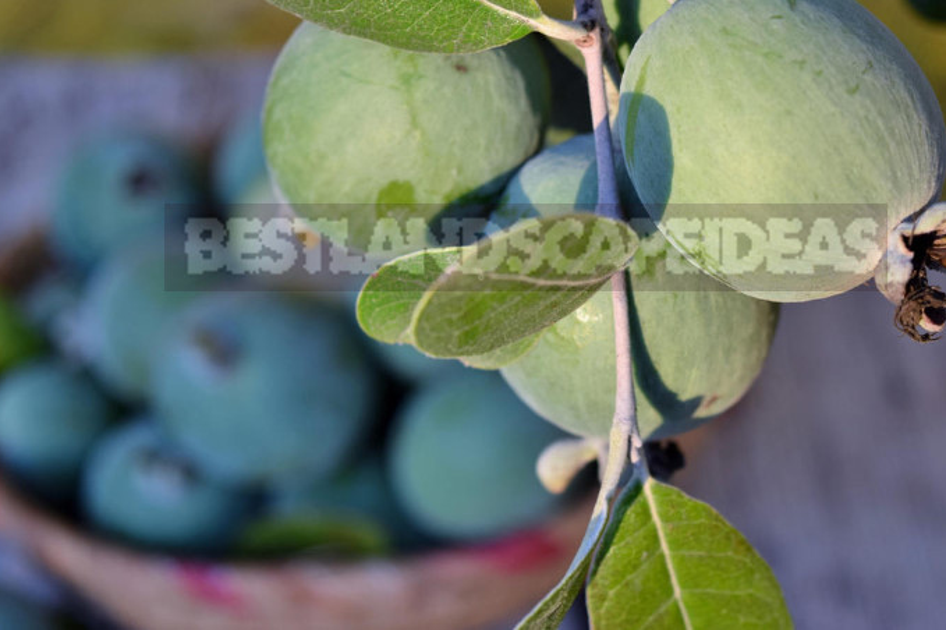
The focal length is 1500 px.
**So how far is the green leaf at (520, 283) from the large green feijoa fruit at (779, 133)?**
4.3 centimeters.

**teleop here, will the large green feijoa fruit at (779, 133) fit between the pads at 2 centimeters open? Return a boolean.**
False

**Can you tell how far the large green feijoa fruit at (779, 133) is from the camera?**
21.5 centimeters.

